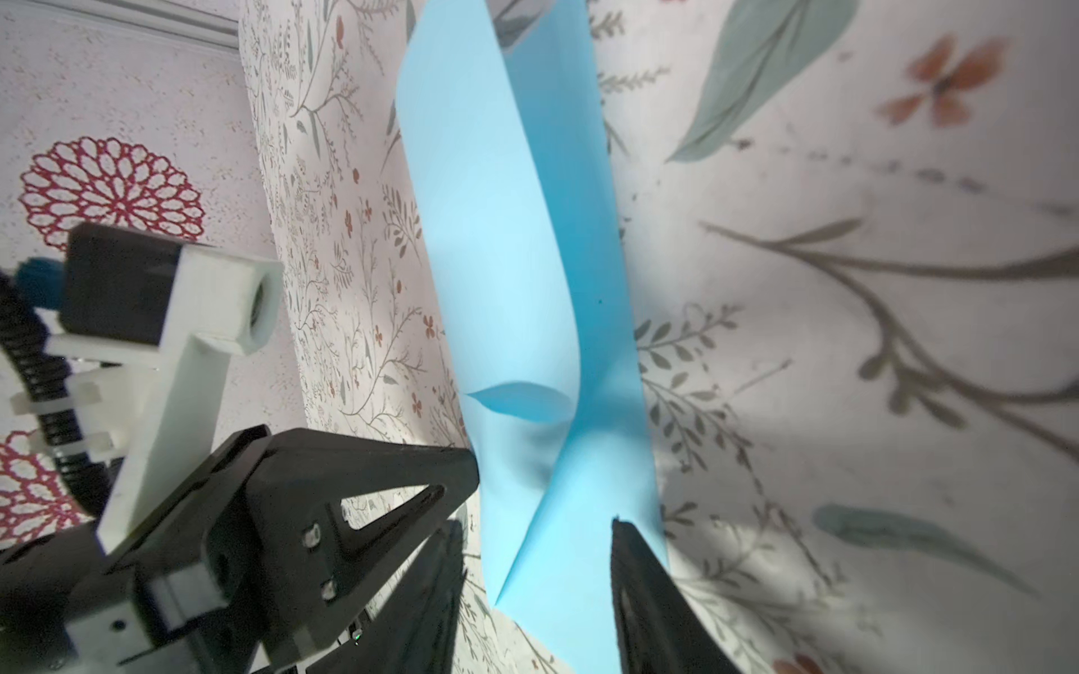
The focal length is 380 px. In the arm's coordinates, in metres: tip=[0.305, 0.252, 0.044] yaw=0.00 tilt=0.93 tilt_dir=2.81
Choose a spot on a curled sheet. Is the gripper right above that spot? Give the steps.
Curled sheet: at (503, 139)
Going straight down, the gripper lands at: (607, 497)
Error right in the picture ≈ -0.039 m
Error up in the picture ≈ 0.098 m
Picture right, in the arm's axes = (cos(yaw), sin(yaw)) = (cos(0.00), sin(0.00)) = (1.000, 0.000)
Picture up, in the arm's axes = (-sin(yaw), cos(yaw)) = (0.000, 1.000)
Move = error right * picture right + error up * picture up = -0.039 * (1.000, 0.000) + 0.098 * (0.000, 1.000) = (-0.039, 0.098) m
Target = tip + move = (0.305, 0.252) + (-0.039, 0.098) = (0.266, 0.350) m
Distance to move = sqrt((-0.039)^2 + 0.098^2) = 0.105 m
Lined up (within 0.02 m)? 0.105 >= 0.02, so no
